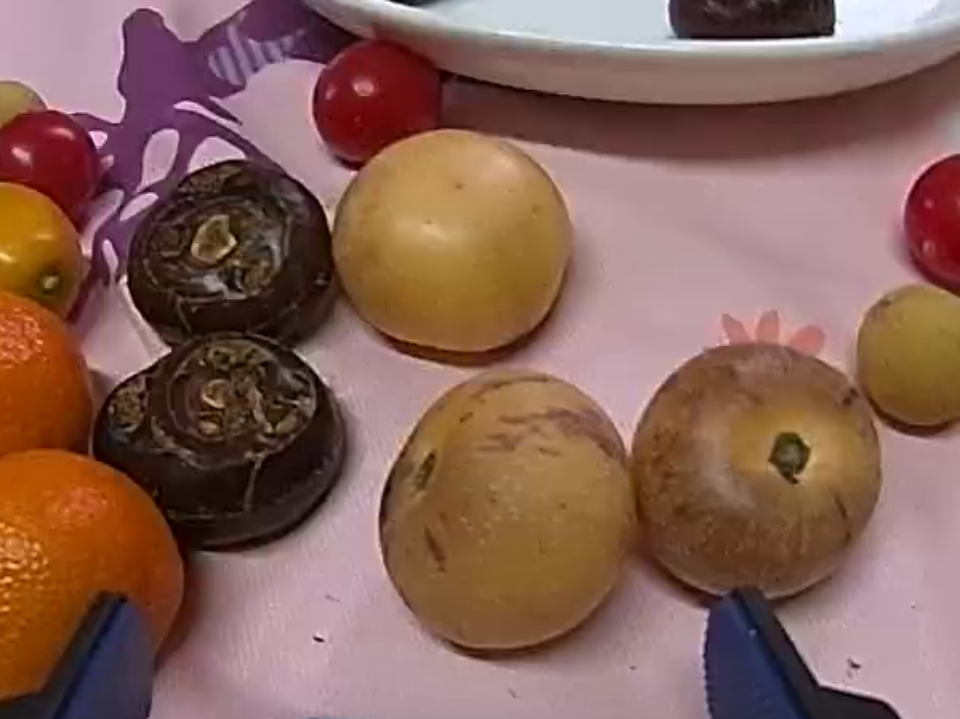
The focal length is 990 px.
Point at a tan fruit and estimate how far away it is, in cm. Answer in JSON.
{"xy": [505, 519], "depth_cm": 13.2}
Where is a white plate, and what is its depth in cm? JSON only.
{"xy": [558, 5], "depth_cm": 26.5}
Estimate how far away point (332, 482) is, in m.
0.177
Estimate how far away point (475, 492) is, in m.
0.134
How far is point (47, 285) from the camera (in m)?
0.191
